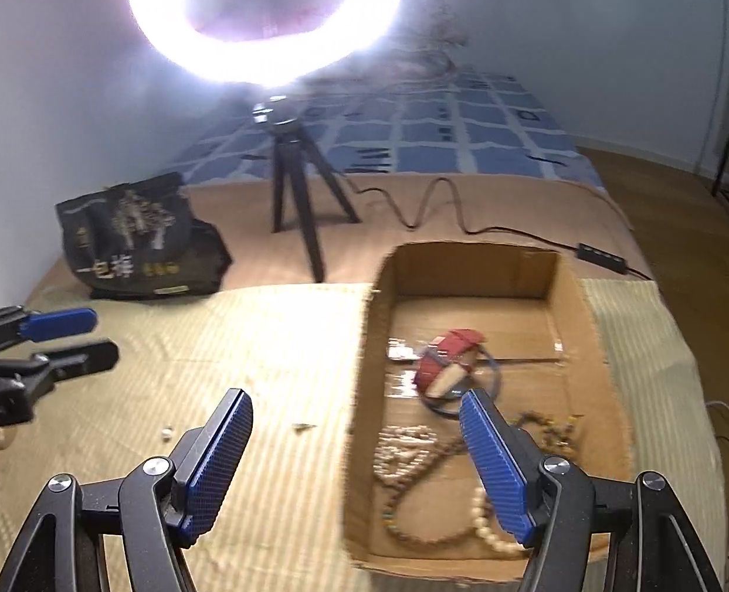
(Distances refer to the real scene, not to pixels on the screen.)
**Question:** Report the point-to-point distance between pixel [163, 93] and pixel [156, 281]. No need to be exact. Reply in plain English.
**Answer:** 705 millimetres

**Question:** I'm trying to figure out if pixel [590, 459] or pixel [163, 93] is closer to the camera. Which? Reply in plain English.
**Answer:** Pixel [590, 459], it seems.

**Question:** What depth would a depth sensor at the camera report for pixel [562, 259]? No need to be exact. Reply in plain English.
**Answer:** 290 millimetres, roughly.

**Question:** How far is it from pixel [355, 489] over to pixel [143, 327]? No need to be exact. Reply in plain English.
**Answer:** Estimated: 319 millimetres.

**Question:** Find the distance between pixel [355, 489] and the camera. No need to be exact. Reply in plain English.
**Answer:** Looks like 194 millimetres.

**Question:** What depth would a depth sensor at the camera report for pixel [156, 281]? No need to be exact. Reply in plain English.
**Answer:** The depth is 379 millimetres.

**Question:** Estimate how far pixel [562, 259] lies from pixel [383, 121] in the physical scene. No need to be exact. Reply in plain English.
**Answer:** Around 656 millimetres, point to point.

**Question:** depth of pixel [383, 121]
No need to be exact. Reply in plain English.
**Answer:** Estimated at 801 millimetres.

